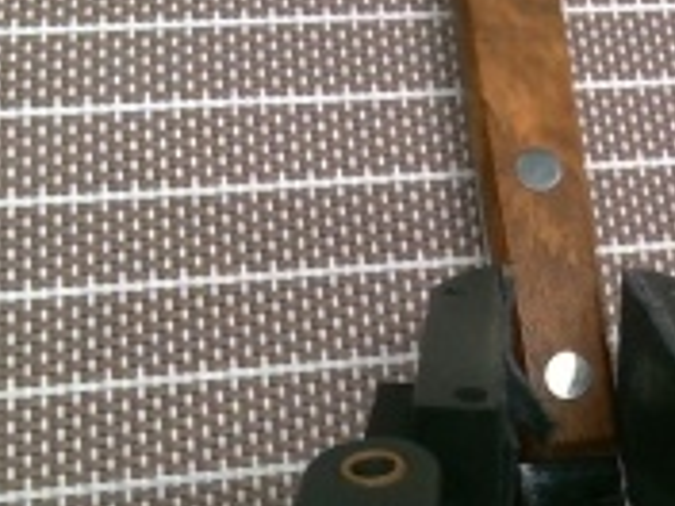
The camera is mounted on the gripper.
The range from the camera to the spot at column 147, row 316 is 11.5 cm.
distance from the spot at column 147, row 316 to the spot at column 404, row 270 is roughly 3.5 cm
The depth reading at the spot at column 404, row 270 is 11.6 cm.
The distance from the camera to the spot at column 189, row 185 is 12.1 cm.
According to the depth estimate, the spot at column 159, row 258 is 11.8 cm from the camera.
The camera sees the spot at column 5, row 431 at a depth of 11.1 cm.
